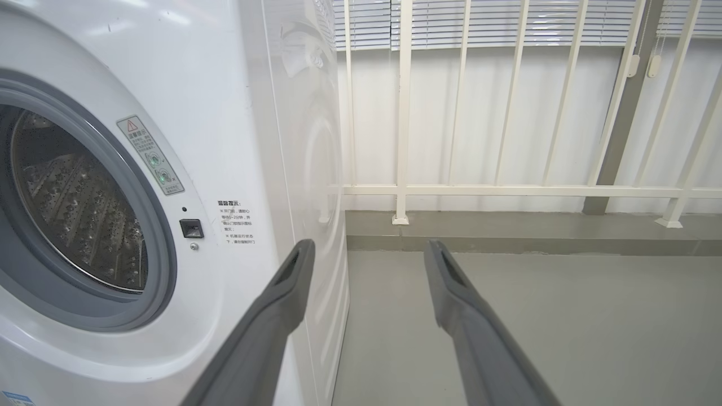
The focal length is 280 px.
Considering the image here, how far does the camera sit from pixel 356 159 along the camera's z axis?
136.1 cm

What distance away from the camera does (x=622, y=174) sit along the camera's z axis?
1.179 meters

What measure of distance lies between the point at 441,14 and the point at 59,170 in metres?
1.272

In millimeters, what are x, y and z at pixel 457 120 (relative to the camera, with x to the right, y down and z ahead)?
(415, -449, 1169)

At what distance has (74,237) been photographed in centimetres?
52.4

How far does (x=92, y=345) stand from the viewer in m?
0.428

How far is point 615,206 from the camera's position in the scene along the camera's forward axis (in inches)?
52.37

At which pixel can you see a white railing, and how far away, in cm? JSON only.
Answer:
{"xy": [507, 189], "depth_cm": 124.1}

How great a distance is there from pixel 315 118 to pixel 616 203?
1.607 metres

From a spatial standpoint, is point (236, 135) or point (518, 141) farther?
point (518, 141)

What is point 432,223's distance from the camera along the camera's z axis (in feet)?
4.425

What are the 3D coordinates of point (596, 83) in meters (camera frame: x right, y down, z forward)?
(0.950, -0.574, 1.061)

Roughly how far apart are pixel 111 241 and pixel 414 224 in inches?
43.57

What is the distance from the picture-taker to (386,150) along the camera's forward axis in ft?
4.356

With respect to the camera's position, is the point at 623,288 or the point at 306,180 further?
the point at 623,288

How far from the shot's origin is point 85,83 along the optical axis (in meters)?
0.263

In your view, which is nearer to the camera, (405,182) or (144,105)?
(144,105)

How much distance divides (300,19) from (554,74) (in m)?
1.180
